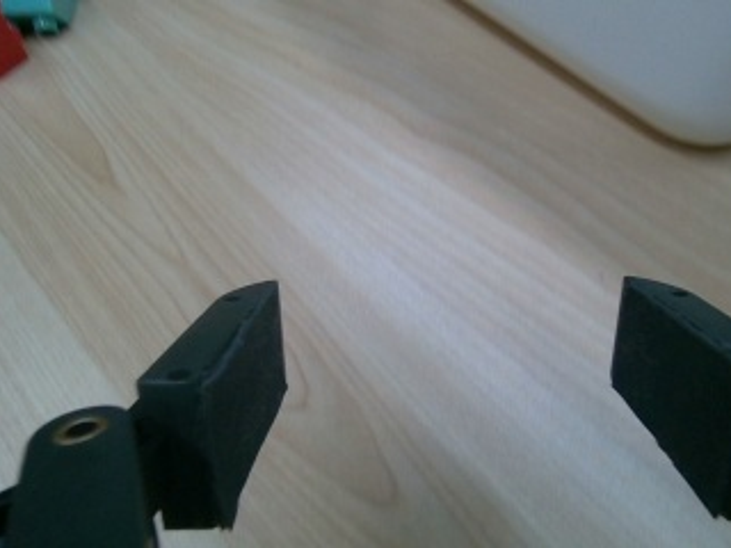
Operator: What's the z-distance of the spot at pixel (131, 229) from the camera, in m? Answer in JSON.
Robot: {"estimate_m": 0.183}
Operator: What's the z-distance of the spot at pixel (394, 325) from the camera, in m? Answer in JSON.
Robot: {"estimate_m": 0.160}
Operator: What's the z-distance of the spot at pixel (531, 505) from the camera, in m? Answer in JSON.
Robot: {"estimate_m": 0.129}
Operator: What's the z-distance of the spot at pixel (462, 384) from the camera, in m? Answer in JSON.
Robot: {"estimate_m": 0.148}
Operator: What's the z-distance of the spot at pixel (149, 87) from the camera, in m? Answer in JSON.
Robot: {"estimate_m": 0.228}
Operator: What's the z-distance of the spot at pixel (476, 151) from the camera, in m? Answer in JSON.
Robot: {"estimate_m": 0.205}
